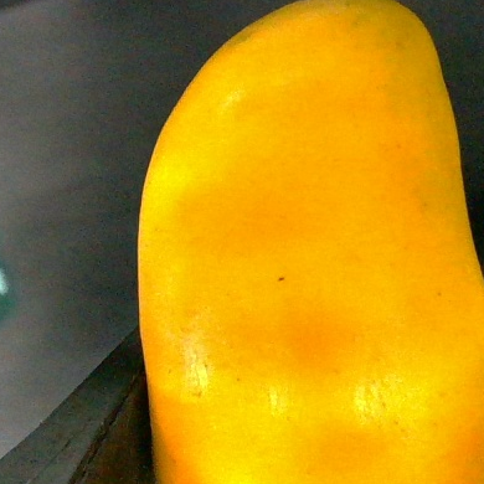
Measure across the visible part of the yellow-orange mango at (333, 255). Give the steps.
Real size: about 5.1 cm
Opposite edges: (138, 279), (472, 239)
Size in pixels = sqrt((472 - 138)^2 + (279 - 239)^2) = 336 px
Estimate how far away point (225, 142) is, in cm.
6.9
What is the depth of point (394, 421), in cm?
6.4
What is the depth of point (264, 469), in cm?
6.4
